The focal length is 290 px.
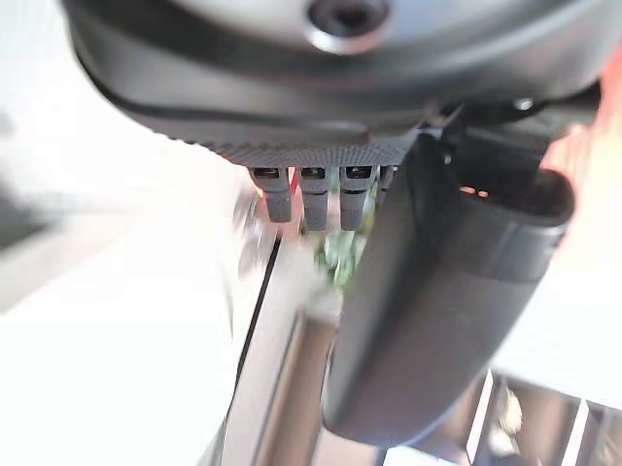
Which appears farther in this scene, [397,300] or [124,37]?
[397,300]

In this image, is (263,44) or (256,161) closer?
(263,44)

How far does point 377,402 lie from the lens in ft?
0.287

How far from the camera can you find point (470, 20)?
0.043m

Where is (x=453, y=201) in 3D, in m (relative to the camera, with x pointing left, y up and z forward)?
(-0.024, 0.008, 0.056)

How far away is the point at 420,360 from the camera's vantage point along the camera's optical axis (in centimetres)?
7.6

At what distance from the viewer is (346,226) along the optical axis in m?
0.179

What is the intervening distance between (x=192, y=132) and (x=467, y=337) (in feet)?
0.253

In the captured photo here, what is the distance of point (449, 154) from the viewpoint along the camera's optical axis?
0.193 feet

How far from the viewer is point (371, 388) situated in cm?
8.5

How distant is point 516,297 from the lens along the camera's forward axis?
6.2cm

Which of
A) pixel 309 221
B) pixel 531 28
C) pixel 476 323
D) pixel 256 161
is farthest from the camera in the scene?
pixel 309 221

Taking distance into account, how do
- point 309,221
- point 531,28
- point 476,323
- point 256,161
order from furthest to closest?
1. point 309,221
2. point 256,161
3. point 476,323
4. point 531,28

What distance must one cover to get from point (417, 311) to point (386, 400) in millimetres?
35

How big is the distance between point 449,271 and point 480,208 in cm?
1.4

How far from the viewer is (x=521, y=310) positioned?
6.5 cm

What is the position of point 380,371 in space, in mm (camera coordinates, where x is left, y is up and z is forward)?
(-15, -35, 81)

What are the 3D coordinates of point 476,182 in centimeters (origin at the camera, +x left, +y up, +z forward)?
(-3.1, 1.3, 6.0)

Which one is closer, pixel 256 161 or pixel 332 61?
pixel 332 61

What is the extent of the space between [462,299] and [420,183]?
27mm

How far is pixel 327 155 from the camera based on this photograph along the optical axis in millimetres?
82

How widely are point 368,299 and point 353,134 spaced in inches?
1.61
